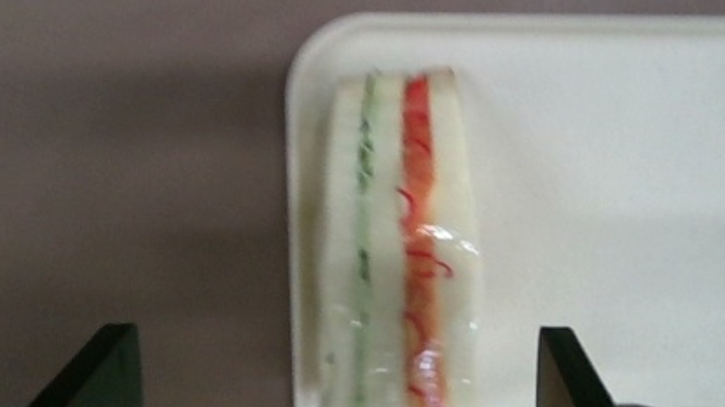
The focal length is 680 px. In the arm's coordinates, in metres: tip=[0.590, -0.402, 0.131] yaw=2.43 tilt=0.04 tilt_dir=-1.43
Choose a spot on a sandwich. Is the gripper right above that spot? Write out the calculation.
Sandwich: at (397, 294)
Spot straight below the gripper: (360, 256)
Gap right in the image ≈ 0.011 m
Gap up in the image ≈ -0.010 m
Image right, in the arm's axes = (cos(yaw), sin(yaw)) = (cos(2.43), sin(2.43)) = (-0.757, 0.653)
Image up, in the arm's axes = (-sin(yaw), cos(yaw)) = (-0.653, -0.757)
Move = gap right × image right + gap up × image up = 0.011 × (-0.757, 0.653) + (-0.010) × (-0.653, -0.757) = (-0.002, 0.015) m
Goal = tip + move = (0.590, -0.402) + (-0.002, 0.015) = (0.588, -0.387) m
Length of the move = √((-0.002)² + 0.015²) = 0.015 m
Lined up (within 0.02 m)? 0.015 < 0.02, so yes
